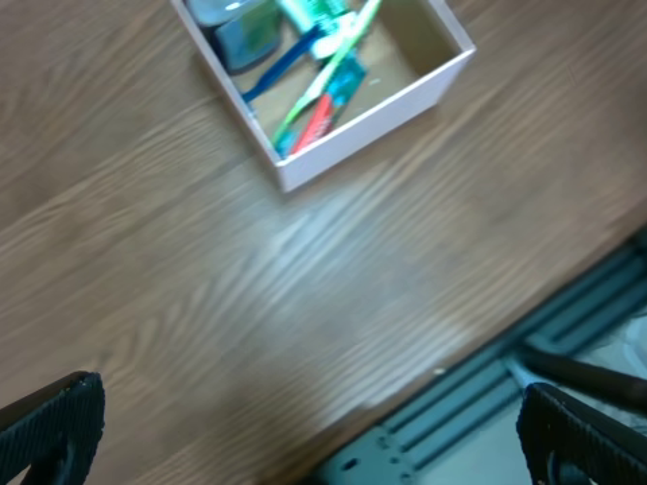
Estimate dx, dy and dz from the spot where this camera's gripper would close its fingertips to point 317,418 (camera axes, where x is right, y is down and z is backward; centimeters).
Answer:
(-0.2, 13.7, -32.9)

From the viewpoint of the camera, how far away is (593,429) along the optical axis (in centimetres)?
7.3

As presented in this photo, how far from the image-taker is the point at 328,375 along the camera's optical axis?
16.89 inches

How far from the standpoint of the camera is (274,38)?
1.418 feet

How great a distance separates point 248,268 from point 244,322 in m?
0.053

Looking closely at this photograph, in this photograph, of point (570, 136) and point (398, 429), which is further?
point (570, 136)

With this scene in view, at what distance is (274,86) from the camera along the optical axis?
0.455 m

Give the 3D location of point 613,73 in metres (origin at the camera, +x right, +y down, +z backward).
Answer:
(0.310, -0.181, -0.473)

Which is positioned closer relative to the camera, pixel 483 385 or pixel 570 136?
pixel 483 385

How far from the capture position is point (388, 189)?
0.450 metres

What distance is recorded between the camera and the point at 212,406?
1.381 ft

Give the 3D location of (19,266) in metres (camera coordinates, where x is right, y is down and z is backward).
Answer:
(-0.306, 0.024, -0.426)

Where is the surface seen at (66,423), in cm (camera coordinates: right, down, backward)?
(-4.8, 3.4, -8.0)

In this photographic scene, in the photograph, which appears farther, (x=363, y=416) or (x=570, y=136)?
(x=570, y=136)

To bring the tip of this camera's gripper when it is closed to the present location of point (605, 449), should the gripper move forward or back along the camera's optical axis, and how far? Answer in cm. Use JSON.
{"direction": "back", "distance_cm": 2.6}

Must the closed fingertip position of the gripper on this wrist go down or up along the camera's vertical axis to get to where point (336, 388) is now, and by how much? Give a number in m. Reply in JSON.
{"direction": "down", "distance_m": 0.109}

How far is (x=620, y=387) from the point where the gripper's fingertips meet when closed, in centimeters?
29.6

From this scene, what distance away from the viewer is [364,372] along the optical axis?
16.96 inches

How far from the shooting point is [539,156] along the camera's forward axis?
0.460 metres

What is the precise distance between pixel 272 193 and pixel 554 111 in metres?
0.309

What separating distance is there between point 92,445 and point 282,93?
414 millimetres

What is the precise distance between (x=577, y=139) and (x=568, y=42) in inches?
4.24

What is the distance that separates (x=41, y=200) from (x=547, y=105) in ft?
1.756

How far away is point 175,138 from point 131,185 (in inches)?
2.61

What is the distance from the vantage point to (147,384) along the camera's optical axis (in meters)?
0.421
